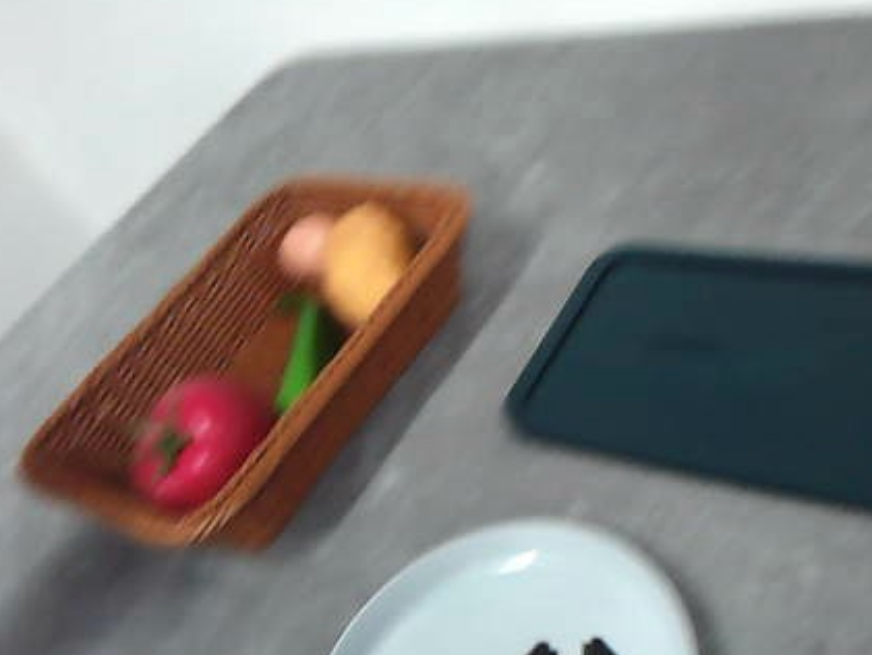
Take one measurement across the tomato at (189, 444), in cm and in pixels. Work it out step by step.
Real size ≈ 8.1 cm
Edges: (147, 497), (238, 385)
Apparent size = √((238 − 147)² + (497 − 385)²) = 144 px
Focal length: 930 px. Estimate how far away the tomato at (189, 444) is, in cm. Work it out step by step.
Distance from the camera = focal length × real size / apparent size = 930 × 8.1 / 144 = 52.3 cm
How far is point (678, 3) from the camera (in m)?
0.76
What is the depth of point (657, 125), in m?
0.69
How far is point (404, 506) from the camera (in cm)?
52.8
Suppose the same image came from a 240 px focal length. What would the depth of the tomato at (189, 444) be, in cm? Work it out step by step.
Distance from the camera = focal length × real size / apparent size = 240 × 8.1 / 144 = 13.5 cm
